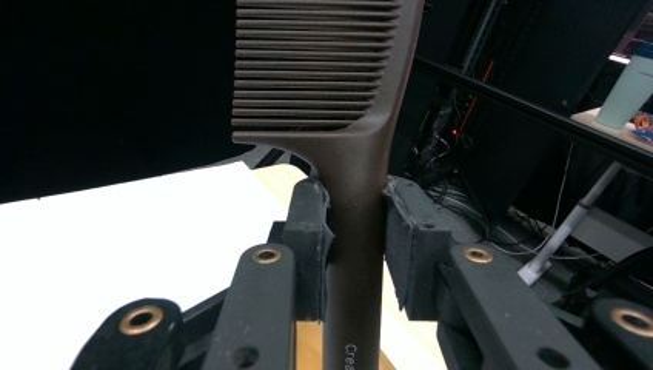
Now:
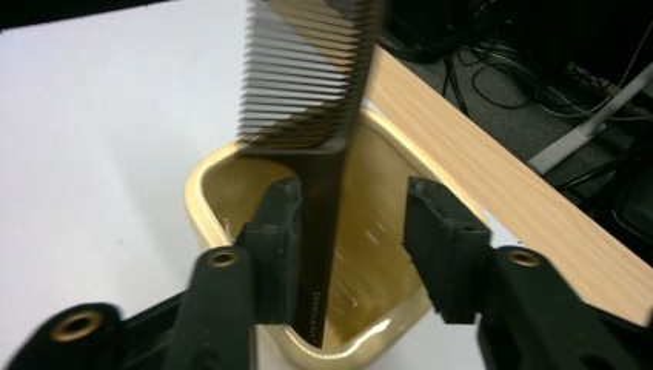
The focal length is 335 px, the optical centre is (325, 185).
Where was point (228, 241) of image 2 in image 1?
on the gripper
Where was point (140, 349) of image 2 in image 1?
on the gripper
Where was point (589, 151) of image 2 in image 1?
[541, 288]
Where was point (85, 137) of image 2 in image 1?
[97, 294]
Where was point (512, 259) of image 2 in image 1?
on the gripper
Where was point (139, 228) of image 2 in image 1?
out of view
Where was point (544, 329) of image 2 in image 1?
on the gripper
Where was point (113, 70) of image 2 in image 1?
[128, 231]
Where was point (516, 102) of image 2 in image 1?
[471, 240]
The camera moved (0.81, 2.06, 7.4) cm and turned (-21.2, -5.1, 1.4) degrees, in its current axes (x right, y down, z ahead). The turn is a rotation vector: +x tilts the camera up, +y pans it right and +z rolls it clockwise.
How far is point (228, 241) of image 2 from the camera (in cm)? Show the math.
Match in image 1: it moves with the camera, so can't triangulate
Depth by eye ≈ 8.3 cm
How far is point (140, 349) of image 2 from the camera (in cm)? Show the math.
Match in image 1: it moves with the camera, so can't triangulate
Depth by eye ≈ 6.2 cm
